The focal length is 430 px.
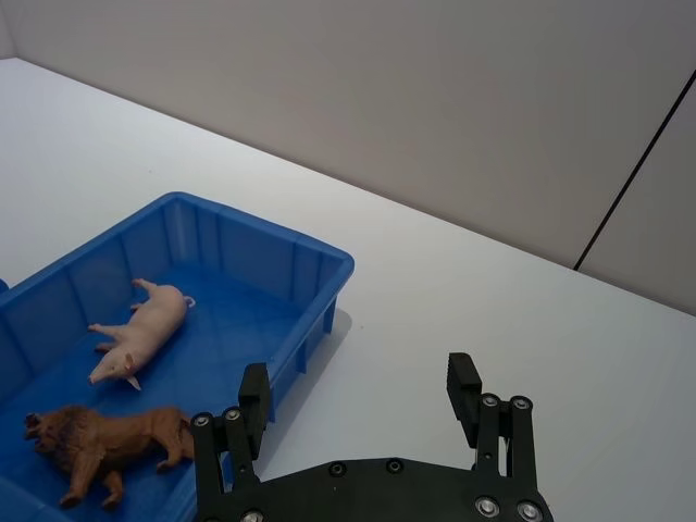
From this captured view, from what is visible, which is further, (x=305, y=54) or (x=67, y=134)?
(x=67, y=134)

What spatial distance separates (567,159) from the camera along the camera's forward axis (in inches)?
17.21

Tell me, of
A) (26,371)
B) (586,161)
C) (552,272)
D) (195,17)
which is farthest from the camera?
(195,17)

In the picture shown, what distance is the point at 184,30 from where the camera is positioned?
0.569 m

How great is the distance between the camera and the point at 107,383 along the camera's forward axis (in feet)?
0.987

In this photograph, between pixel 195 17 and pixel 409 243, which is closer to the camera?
pixel 409 243

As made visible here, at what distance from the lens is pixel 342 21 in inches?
18.45

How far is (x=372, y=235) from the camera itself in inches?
19.18

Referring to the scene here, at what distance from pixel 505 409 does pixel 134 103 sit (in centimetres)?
71.4

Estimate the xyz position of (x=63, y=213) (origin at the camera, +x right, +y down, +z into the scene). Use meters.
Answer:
(-0.298, -0.051, 0.449)

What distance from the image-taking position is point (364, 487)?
0.107 metres

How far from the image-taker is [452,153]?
491 mm

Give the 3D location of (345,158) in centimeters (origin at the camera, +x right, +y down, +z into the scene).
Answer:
(-0.1, -13.5, 56.1)

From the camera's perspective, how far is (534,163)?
45.4 cm

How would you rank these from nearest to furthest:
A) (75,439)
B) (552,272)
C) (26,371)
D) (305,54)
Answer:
(75,439) → (26,371) → (552,272) → (305,54)

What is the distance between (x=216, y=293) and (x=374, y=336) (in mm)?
144

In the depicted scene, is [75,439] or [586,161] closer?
[75,439]

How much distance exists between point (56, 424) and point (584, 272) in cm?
51.1

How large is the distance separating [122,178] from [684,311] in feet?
2.148

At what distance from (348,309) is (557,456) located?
20.0 centimetres

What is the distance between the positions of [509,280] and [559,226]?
0.297 ft

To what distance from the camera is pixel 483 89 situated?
1.443 feet

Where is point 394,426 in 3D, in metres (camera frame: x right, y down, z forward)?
(0.035, 0.121, 0.311)
